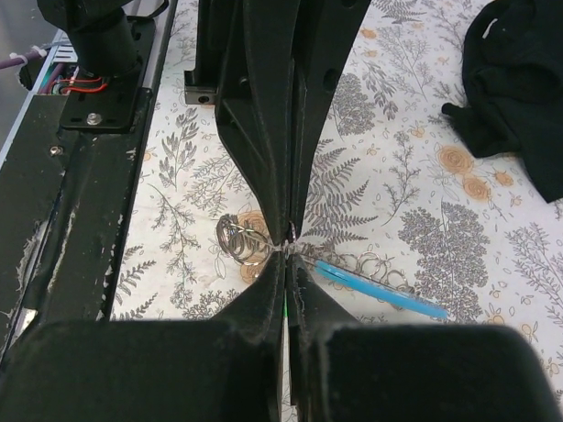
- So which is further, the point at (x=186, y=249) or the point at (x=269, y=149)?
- That's the point at (x=186, y=249).
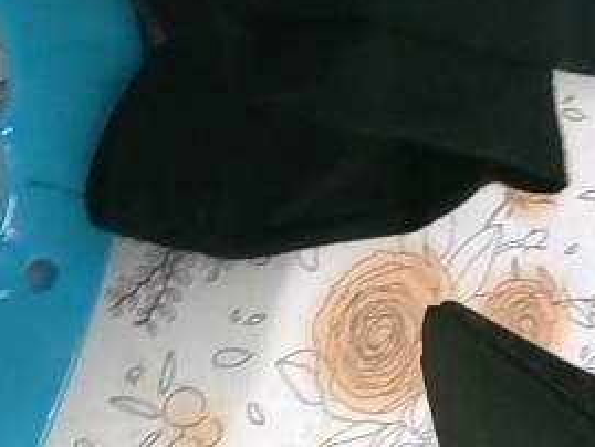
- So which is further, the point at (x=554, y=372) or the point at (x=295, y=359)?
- That's the point at (x=295, y=359).
